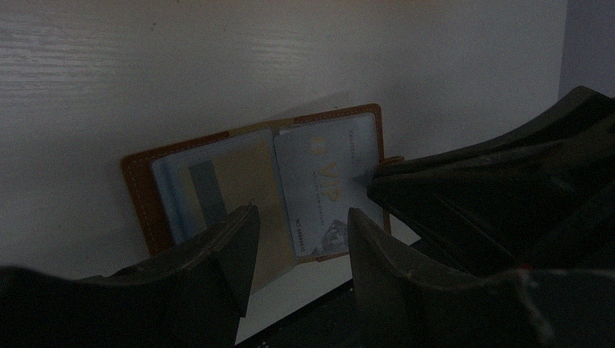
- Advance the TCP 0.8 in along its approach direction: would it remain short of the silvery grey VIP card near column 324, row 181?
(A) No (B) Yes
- B
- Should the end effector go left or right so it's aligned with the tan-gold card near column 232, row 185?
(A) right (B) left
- B
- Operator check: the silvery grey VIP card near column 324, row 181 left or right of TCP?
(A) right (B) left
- A
